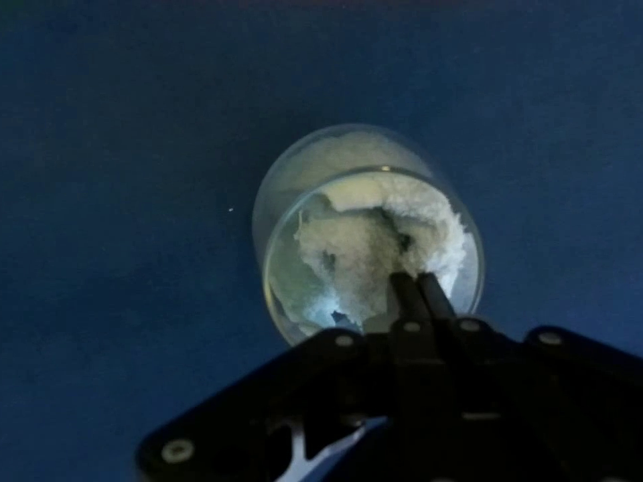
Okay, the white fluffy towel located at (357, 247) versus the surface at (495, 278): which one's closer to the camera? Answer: white fluffy towel located at (357, 247)
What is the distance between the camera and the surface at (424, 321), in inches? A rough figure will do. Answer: 5
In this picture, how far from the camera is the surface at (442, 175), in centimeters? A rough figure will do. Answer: 25
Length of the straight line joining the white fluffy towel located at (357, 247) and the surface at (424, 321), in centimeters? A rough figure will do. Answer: 5
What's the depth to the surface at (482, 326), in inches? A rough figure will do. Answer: 5
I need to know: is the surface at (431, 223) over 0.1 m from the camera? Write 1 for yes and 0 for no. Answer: 1
